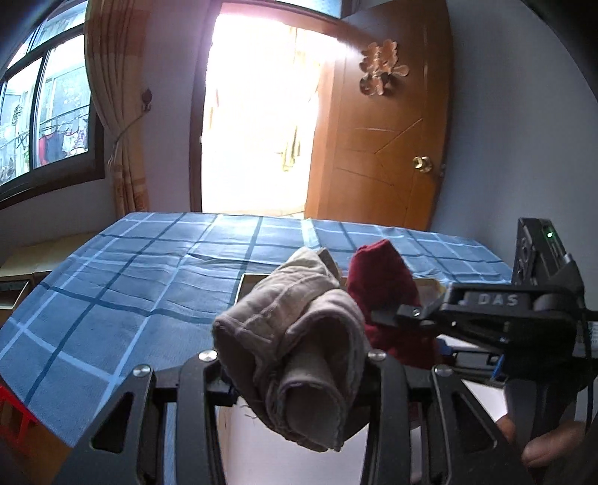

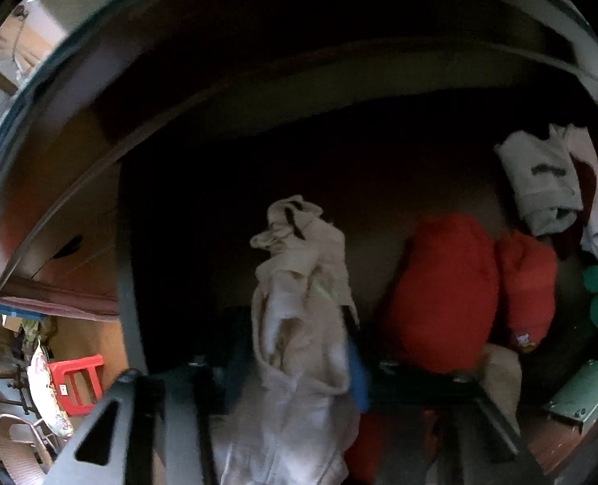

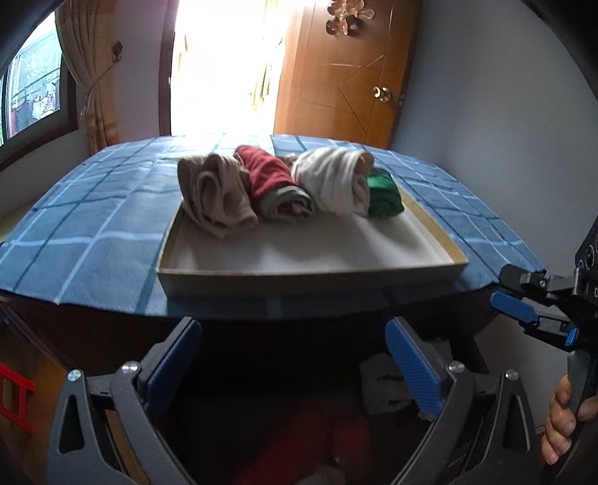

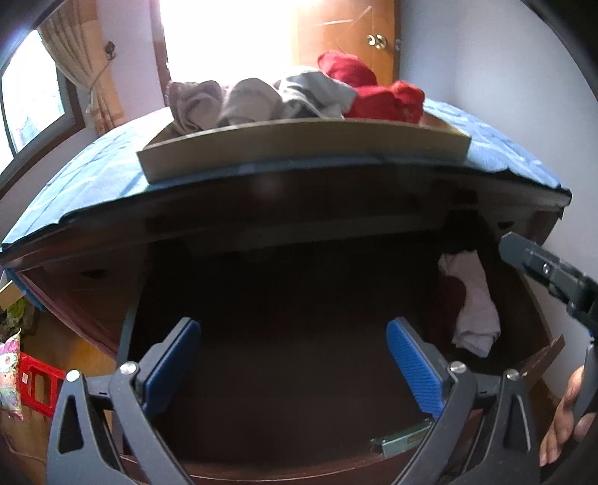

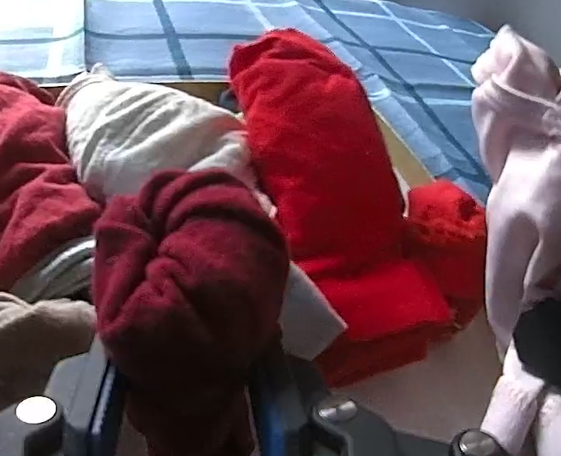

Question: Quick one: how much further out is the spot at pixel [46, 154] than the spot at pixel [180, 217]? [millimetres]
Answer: 86 millimeters

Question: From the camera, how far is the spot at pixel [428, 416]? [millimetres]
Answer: 191 millimeters

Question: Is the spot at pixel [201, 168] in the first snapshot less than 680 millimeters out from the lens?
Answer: no

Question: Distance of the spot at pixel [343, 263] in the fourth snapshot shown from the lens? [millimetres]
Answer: 288 millimeters

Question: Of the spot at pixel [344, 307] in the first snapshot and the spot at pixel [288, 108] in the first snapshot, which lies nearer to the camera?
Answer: the spot at pixel [344, 307] in the first snapshot

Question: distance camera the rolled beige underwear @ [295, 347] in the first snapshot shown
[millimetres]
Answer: 74 millimeters

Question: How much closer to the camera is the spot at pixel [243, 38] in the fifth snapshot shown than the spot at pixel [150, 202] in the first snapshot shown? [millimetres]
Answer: 629 millimeters

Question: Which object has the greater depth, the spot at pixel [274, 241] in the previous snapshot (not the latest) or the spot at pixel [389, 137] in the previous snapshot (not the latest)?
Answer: the spot at pixel [274, 241] in the previous snapshot (not the latest)

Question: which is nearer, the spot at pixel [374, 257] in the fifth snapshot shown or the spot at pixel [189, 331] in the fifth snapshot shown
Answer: the spot at pixel [189, 331] in the fifth snapshot shown

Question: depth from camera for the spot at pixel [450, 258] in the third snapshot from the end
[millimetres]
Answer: 231 millimeters

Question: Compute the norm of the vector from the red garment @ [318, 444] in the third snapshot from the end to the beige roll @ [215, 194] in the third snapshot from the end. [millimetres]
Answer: 267 millimeters

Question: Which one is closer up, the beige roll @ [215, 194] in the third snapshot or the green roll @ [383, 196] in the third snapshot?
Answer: the beige roll

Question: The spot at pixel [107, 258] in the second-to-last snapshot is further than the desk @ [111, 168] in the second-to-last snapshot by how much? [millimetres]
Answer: 43 millimeters

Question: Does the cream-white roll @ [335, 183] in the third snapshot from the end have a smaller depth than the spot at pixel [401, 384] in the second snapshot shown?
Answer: no

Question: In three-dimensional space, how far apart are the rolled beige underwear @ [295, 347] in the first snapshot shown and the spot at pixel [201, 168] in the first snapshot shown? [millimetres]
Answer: 1234 millimeters

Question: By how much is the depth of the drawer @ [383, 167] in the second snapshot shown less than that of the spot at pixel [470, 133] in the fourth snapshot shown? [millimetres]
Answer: 113 millimeters

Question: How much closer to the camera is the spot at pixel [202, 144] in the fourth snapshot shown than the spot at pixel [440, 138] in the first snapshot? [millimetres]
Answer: 507 millimeters

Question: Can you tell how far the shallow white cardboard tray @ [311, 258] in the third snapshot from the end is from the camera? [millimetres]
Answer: 215 millimeters

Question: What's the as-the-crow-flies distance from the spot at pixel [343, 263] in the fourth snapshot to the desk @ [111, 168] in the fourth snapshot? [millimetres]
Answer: 317 millimeters

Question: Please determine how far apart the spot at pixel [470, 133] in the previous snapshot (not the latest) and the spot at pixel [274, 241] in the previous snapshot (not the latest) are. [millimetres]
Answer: 406 millimeters

